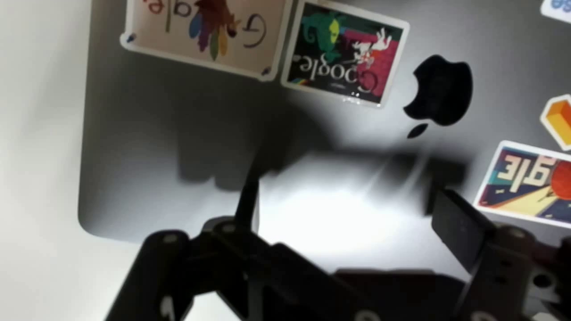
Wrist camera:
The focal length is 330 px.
Estimate the distance from the camera to point (50, 158). In centimeters, please. Number only.
18.0

Which sits closer to the camera, point (58, 283) or point (88, 186), in this frame?
point (88, 186)

What depth does the camera see the lid near (129, 179) at? In centimeters, please. Number only.
16.1

Tell me whether point (525, 135) is closer to the camera than point (31, 207).
Yes.

What distance separates point (126, 205) from the camera? In centimeters, please. Number only.
16.6

What depth does the camera see point (117, 272) at? In centimeters, please. Number only.
20.8

